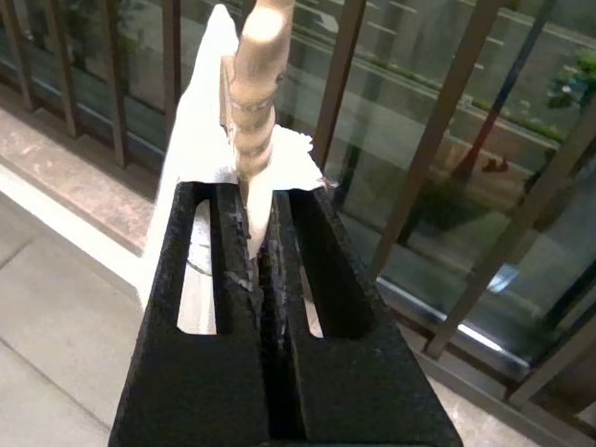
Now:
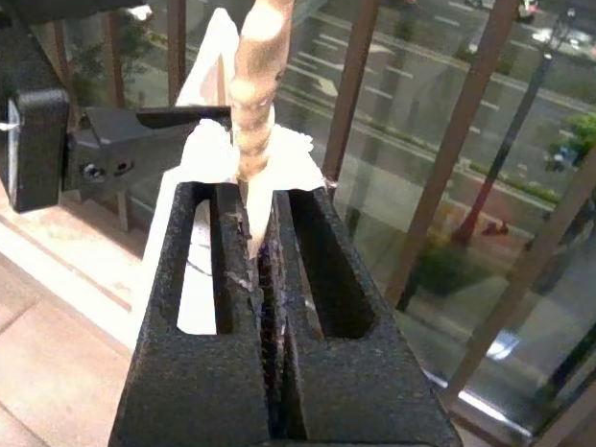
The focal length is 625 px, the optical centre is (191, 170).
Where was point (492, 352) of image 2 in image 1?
[492, 285]
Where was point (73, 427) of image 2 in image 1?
[73, 360]
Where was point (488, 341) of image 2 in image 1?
[487, 277]
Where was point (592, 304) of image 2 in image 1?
[588, 243]
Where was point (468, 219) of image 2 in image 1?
[469, 156]
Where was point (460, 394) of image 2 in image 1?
[459, 327]
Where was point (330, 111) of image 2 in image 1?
[330, 48]
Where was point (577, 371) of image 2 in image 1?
[569, 308]
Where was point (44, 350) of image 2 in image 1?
[43, 287]
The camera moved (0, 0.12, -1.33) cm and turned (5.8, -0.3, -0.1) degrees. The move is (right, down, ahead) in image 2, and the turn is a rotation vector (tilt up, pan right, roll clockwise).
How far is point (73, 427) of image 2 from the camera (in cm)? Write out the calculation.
Match in image 1: (73, 360)
Lens distortion: small
With the camera's turn undone = (73, 360) rotated by (-5.8, 0.3, 0.1) degrees = (72, 431)
Shift in y = 431 - 427 = 4 px, too small to triangulate
Estimated depth ≈ 127.3 cm
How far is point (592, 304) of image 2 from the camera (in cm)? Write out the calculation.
Match in image 1: (588, 243)
Lens distortion: small
With the camera's turn undone = (588, 243) rotated by (-5.8, 0.3, 0.1) degrees = (599, 309)
Shift in x = 599 - 592 = 7 px, too small to triangulate
Estimated depth ≈ 69.1 cm
